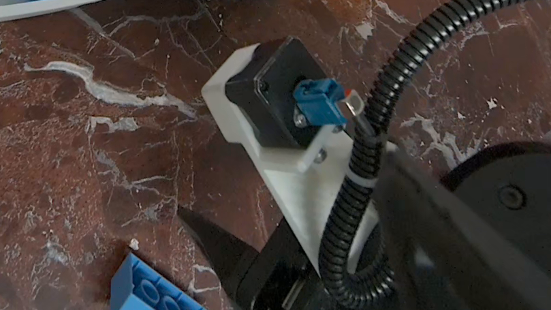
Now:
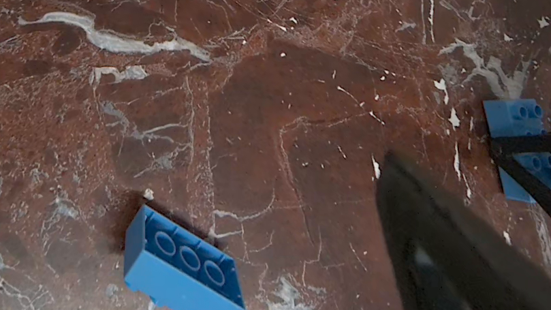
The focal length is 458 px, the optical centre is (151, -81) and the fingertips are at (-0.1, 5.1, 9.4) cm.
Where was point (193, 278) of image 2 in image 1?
out of view
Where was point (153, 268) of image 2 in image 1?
out of view
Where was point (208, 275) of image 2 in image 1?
out of view
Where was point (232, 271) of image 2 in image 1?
out of view
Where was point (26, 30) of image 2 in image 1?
[30, 76]
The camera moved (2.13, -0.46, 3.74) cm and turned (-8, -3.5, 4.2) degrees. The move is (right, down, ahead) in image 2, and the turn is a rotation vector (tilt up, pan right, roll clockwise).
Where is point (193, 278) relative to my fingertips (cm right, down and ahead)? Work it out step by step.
In image 1: out of view, so can't triangulate
Depth by eye ≈ 23.5 cm
Right of the camera ≈ 2.1 cm
Down from the camera ≈ 17.2 cm
Offset = (right, down, depth) − fingertips = (2.1, 17.2, 23.5) − (-0.1, 5.1, 9.4) = (2.2, 12.1, 14.1) cm
Is that point where the fingertips would close? no
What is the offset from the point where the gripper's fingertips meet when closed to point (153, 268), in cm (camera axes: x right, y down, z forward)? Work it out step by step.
In image 1: out of view, so can't triangulate
Depth by eye ≈ 23.3 cm
Right of the camera ≈ 0.1 cm
Down from the camera ≈ 16.6 cm
Offset = (right, down, depth) − fingertips = (0.1, 16.6, 23.3) − (-0.1, 5.1, 9.4) = (0.2, 11.5, 13.9) cm
Is that point where the fingertips would close? no
